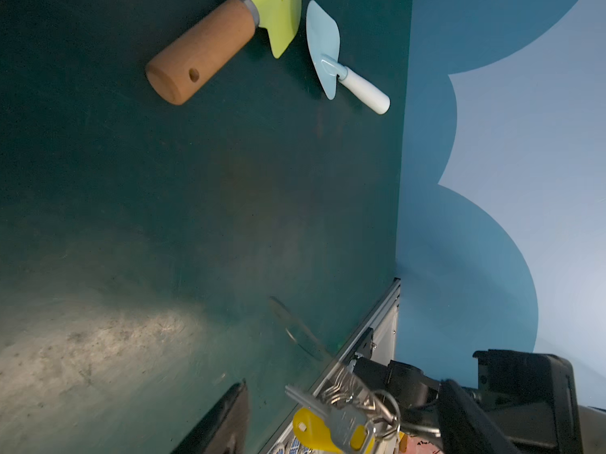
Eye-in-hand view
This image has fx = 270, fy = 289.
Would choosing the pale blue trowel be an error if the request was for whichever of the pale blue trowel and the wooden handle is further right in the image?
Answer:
No
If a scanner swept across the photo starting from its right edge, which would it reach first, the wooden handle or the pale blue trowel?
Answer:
The pale blue trowel
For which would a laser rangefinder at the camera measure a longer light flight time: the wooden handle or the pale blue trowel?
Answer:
The pale blue trowel
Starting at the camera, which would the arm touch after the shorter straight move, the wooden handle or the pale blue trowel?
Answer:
The wooden handle
